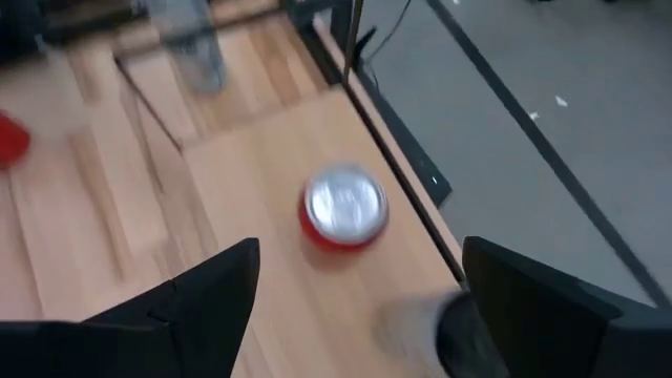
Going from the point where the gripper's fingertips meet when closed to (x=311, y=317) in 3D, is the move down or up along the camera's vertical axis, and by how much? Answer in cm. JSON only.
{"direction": "down", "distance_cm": 10.1}

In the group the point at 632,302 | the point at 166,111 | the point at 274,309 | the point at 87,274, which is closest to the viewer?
the point at 632,302

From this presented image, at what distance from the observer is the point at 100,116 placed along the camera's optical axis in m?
0.42

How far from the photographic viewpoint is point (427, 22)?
5.392 ft

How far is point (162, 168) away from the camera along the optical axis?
0.40 meters

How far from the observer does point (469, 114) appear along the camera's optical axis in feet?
4.81

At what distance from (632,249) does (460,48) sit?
1097mm

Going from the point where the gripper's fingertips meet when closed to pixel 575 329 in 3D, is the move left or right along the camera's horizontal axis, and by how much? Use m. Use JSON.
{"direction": "right", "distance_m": 0.035}

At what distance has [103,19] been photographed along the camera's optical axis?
1.481 feet

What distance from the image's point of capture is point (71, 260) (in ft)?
1.17

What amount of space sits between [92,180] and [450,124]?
133.7 cm

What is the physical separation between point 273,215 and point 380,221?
15.0 cm

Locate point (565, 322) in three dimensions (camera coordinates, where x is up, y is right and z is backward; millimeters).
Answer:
(-26, 45, -65)

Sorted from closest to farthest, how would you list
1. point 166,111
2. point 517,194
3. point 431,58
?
point 166,111 < point 517,194 < point 431,58

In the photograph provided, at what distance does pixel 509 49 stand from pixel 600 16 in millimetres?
597

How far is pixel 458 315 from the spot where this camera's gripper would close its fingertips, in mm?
106

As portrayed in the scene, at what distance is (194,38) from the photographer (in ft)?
1.16

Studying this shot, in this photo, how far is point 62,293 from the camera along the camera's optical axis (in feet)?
1.13

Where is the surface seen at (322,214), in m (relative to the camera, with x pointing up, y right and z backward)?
(-0.016, -0.007, -0.226)

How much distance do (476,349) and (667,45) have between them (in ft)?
7.76

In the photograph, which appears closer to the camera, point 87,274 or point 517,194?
point 87,274

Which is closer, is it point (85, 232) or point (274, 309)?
point (274, 309)

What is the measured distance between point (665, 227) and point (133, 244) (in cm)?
182.6

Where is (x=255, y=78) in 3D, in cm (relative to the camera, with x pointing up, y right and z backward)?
(15.0, -10.3, -45.5)

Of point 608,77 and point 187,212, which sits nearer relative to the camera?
point 187,212

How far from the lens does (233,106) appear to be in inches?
17.22

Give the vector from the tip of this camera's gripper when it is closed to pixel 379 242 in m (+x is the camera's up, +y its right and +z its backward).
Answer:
(-0.035, 0.037, -0.240)
